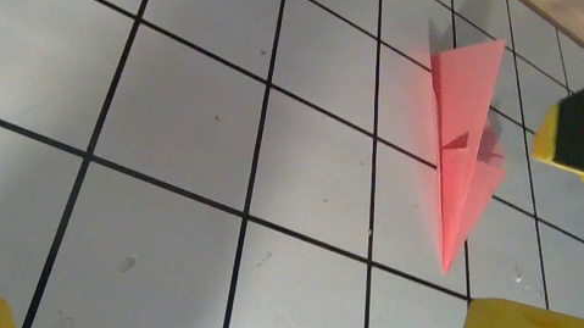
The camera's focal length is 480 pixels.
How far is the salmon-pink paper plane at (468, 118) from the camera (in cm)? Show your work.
Physical size ~ 16.7 cm
Opposite edges: (468, 46), (468, 237)
Size in pixels = 237 - 46 = 191 px
Distance = focal length * physical size / size in pixels = 480 * 16.7 / 191 = 42.0 cm
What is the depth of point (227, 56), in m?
0.331
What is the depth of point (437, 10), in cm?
48.9
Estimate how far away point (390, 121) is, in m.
0.391
